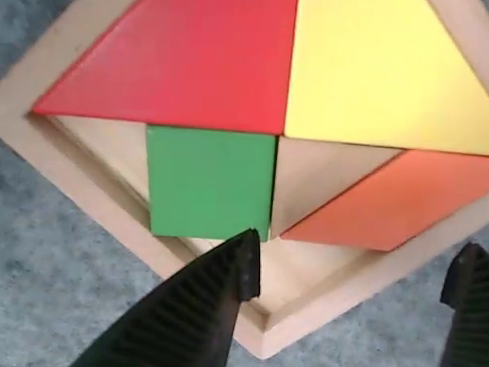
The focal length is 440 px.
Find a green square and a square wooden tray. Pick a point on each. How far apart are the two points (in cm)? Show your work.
Green square: pixel (210, 183), depth ≈ 13.8 cm
Square wooden tray: pixel (5, 112), depth ≈ 12.8 cm
Gap across the image ≈ 6.1 cm
Depth gap = 13.8 − 12.8 = 1.0 cm
Straight-line distance = √(gap across the image² + depth gap²) = √(6.1² + 1.0²) = 6.2 cm
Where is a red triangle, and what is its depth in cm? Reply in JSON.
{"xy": [210, 37], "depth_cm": 12.0}
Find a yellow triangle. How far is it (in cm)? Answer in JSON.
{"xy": [377, 65], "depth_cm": 12.3}
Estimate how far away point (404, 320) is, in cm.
17.0
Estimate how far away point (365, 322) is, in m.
0.170
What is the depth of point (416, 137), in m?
0.132
